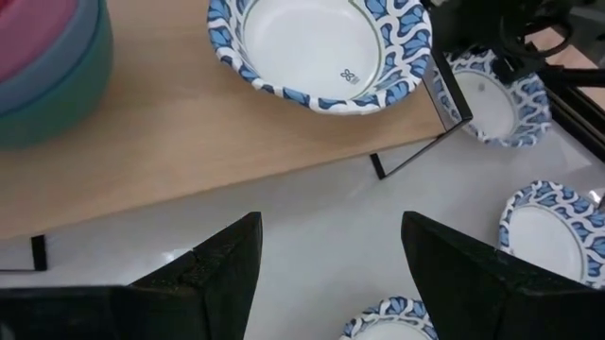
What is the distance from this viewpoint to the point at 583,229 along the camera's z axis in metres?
0.44

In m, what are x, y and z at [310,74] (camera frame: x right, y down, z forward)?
(0.005, -0.087, 0.270)

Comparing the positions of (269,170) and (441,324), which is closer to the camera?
(441,324)

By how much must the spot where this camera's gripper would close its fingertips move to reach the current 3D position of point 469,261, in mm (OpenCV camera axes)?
(27, 1, -40)

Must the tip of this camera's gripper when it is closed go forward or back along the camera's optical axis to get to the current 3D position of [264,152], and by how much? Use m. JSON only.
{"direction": "forward", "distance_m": 0.143}

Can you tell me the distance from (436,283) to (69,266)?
1.224ft

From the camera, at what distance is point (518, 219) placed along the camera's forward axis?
0.45 meters

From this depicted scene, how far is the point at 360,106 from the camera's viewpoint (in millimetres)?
221

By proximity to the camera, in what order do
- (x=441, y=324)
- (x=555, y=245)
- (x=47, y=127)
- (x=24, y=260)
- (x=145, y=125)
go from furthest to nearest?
1. (x=555, y=245)
2. (x=24, y=260)
3. (x=145, y=125)
4. (x=47, y=127)
5. (x=441, y=324)

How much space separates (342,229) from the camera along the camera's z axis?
1.275 feet

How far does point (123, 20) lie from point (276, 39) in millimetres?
132

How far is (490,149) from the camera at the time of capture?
48.2 cm

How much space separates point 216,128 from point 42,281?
0.25 meters

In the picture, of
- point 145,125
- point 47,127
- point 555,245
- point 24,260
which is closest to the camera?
point 47,127

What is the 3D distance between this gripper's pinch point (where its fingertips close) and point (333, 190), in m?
0.30

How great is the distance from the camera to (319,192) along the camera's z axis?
399mm

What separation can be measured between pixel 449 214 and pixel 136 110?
0.40m

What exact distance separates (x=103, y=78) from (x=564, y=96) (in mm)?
699

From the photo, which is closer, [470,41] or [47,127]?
[47,127]

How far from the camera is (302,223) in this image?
38.1 cm

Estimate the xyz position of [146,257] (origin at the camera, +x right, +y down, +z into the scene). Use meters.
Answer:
(-0.174, 0.092, 0.334)

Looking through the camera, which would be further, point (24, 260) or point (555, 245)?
point (555, 245)

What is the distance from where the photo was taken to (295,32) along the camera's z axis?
0.902 ft

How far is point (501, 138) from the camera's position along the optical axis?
0.48 metres

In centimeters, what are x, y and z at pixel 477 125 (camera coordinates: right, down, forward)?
(27.7, -7.7, 48.7)

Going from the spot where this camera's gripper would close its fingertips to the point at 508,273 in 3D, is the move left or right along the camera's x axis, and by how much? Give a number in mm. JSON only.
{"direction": "right", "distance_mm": 32}

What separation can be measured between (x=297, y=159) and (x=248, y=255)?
0.570 feet
